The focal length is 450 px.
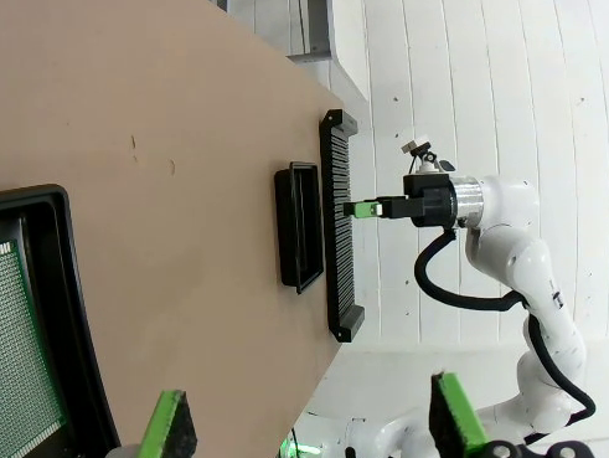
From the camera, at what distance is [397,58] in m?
1.982

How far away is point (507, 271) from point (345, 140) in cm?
49.8

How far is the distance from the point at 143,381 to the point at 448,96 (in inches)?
76.22

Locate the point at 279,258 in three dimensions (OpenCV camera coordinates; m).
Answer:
(-0.036, 0.042, 0.638)

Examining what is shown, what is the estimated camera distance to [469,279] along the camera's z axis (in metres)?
1.986

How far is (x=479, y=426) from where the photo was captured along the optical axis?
9.8 centimetres

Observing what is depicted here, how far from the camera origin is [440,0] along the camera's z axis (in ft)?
6.196

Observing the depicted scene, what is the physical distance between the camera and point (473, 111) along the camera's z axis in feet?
6.279

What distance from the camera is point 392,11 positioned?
195.9 cm

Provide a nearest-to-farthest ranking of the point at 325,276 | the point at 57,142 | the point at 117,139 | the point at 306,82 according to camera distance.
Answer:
the point at 57,142
the point at 117,139
the point at 306,82
the point at 325,276

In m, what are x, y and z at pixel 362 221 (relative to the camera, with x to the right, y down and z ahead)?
(0.274, -0.036, 2.105)

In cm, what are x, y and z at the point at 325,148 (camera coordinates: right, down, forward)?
(4.1, -15.9, 87.6)

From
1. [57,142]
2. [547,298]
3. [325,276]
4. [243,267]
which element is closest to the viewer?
[57,142]

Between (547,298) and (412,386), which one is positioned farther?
(412,386)

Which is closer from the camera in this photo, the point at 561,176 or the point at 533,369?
the point at 533,369

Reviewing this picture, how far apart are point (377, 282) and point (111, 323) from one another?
1.887 m

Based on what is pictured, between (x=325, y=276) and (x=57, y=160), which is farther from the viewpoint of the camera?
(x=325, y=276)

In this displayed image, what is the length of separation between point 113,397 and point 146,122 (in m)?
0.214

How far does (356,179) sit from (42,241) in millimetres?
1927

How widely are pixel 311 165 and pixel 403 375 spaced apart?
163.5cm

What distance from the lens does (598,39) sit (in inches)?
67.13

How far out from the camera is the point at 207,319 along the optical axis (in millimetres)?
433

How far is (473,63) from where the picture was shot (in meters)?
1.888
